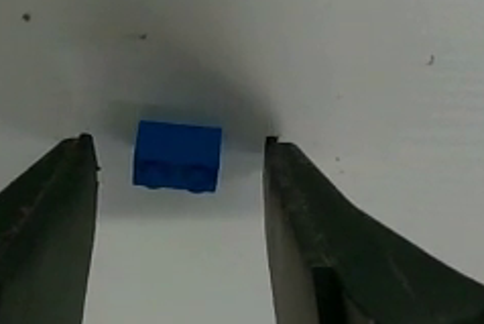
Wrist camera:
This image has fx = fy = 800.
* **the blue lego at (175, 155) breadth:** 0.6 inches.
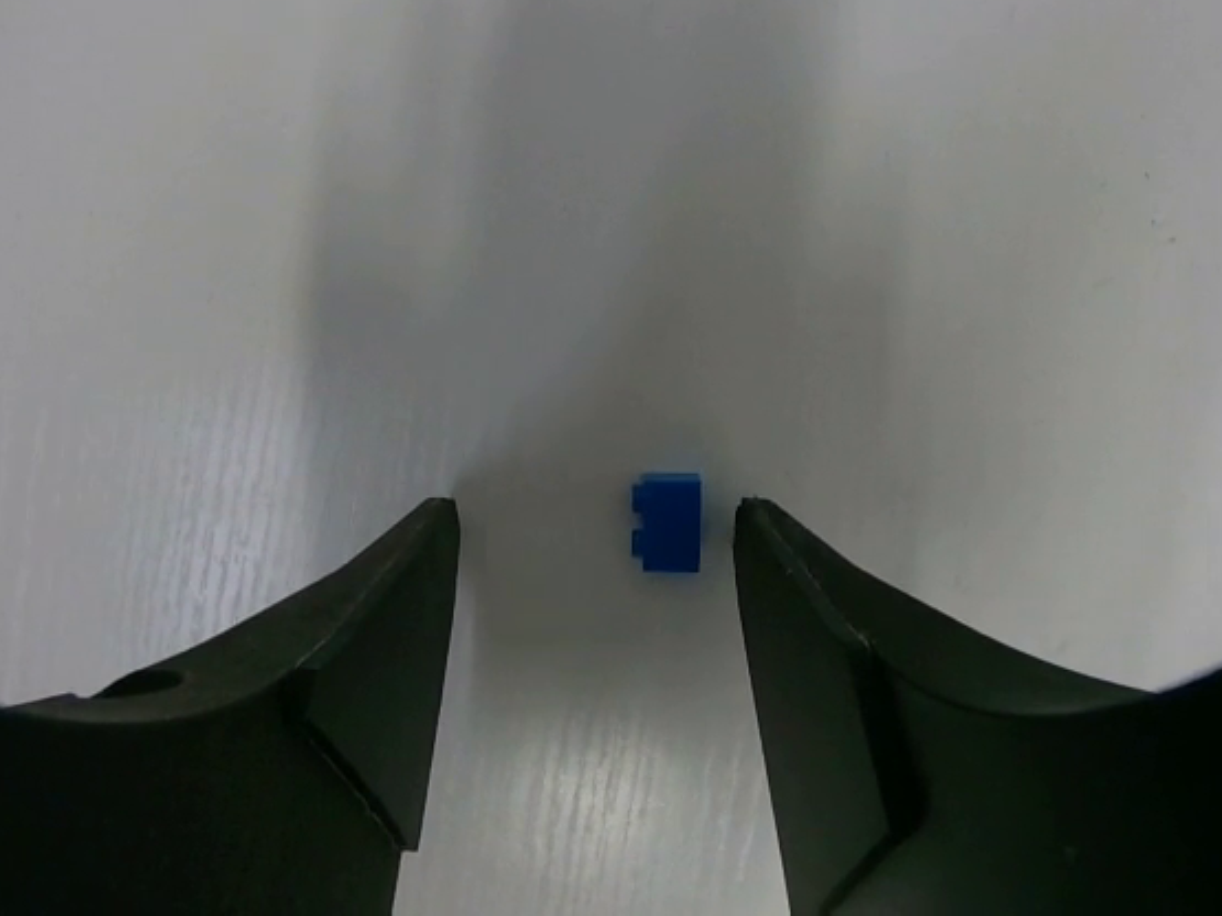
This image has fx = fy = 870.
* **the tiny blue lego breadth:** 0.4 inches.
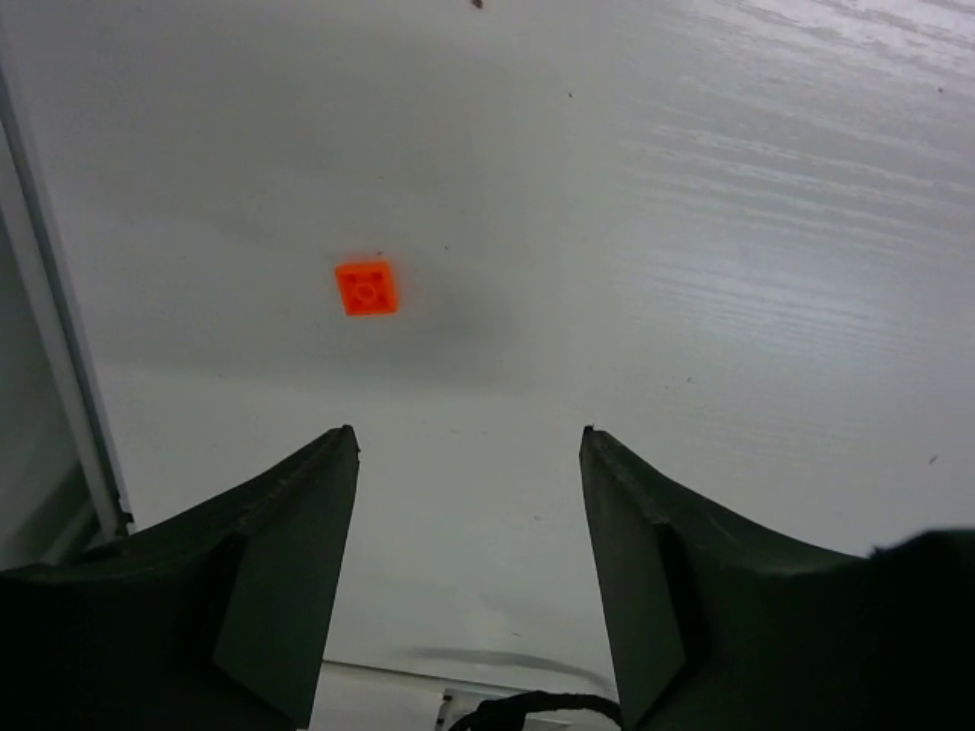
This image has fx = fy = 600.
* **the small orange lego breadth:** 0.7 inches.
